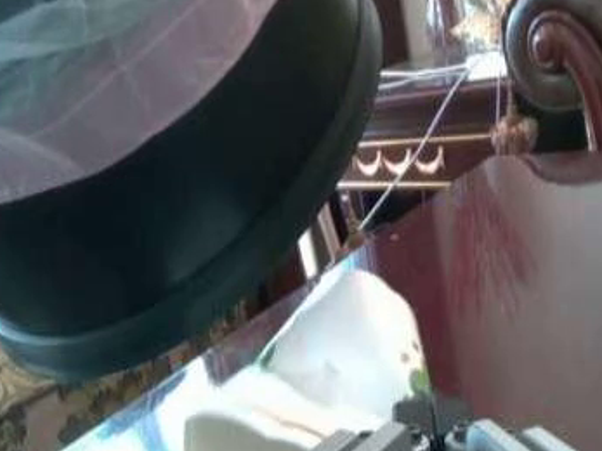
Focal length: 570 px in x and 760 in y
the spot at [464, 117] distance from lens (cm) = 130.7
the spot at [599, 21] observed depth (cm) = 93.2
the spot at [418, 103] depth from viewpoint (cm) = 139.8
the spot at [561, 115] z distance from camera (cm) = 105.7
